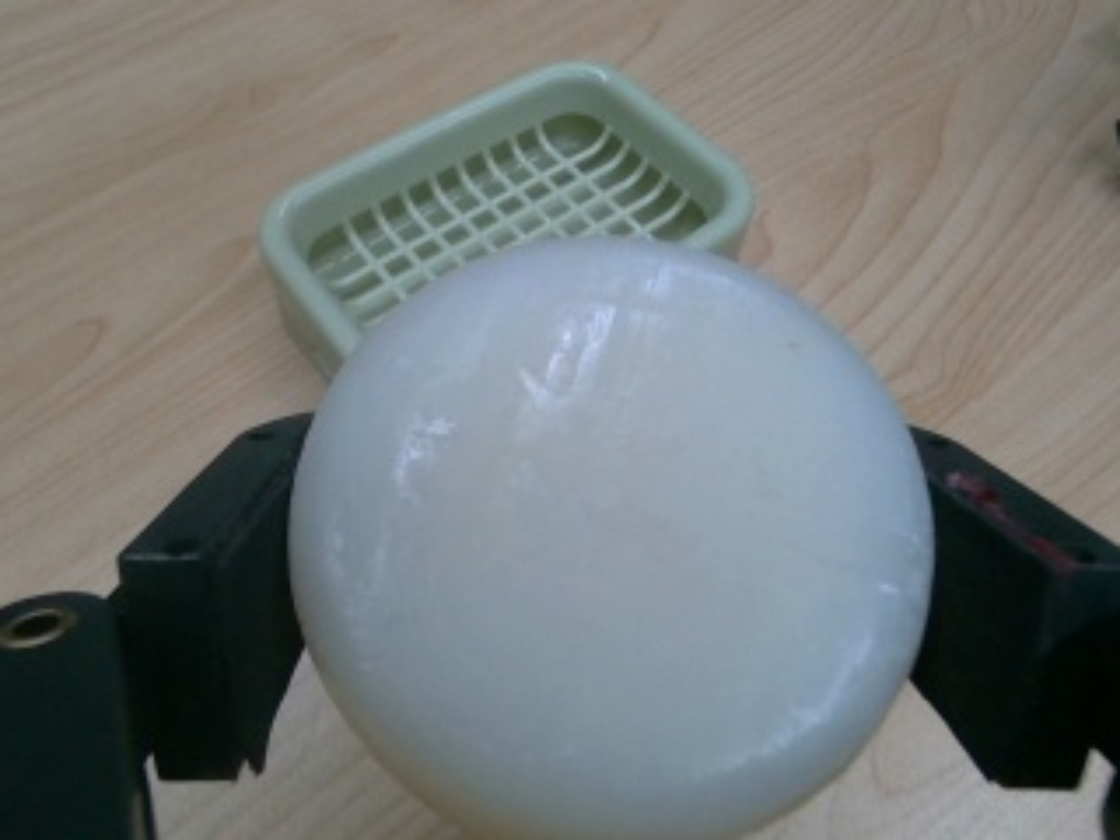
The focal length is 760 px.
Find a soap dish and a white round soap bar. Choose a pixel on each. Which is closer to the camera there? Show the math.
Soap dish: pixel (558, 159), depth ≈ 23.5 cm
White round soap bar: pixel (610, 530), depth ≈ 7.0 cm
Depths: 7.0 < 23.5
Closer: white round soap bar
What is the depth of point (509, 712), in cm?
6.5
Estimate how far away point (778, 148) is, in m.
0.260
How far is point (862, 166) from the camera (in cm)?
25.7
